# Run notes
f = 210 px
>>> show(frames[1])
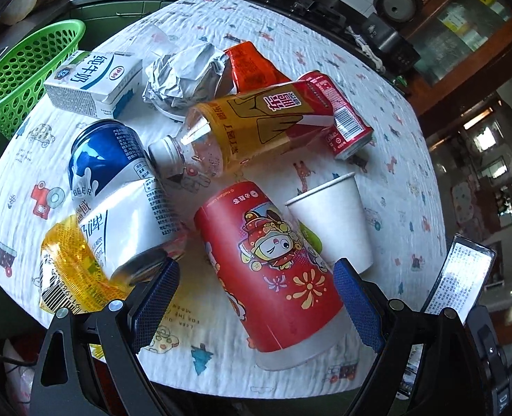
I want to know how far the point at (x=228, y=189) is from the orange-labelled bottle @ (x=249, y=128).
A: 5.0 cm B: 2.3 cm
A
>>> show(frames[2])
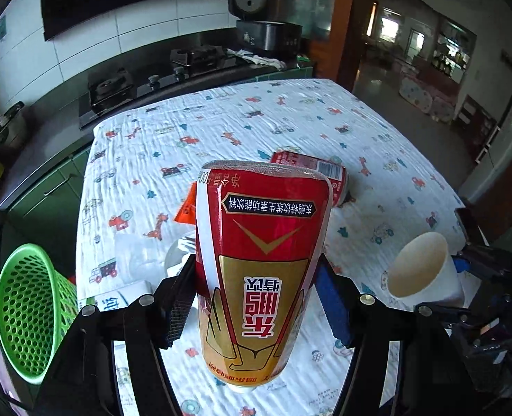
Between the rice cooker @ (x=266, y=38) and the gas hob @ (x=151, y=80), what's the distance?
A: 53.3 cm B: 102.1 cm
A
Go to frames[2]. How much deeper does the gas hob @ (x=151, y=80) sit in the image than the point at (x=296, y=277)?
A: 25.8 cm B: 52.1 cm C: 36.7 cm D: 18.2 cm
B
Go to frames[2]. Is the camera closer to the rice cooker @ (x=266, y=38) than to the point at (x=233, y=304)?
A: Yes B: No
B
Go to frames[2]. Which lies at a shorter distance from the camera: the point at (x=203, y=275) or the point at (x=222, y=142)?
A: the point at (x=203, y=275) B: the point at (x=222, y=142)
A
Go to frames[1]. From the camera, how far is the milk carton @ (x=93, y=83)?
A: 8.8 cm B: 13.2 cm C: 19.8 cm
B
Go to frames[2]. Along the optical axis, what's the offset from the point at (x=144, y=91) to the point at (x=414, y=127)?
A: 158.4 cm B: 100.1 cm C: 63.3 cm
A
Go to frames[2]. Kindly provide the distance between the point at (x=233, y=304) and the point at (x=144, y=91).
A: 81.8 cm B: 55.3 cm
A
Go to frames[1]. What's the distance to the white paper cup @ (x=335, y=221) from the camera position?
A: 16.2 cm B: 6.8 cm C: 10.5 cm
A
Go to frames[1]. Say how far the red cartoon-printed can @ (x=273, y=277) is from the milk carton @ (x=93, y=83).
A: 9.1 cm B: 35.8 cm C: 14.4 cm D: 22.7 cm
D
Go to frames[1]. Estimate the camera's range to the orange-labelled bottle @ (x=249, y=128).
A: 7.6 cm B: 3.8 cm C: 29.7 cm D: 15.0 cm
D
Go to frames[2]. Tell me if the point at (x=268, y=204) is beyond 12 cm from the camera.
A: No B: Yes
A
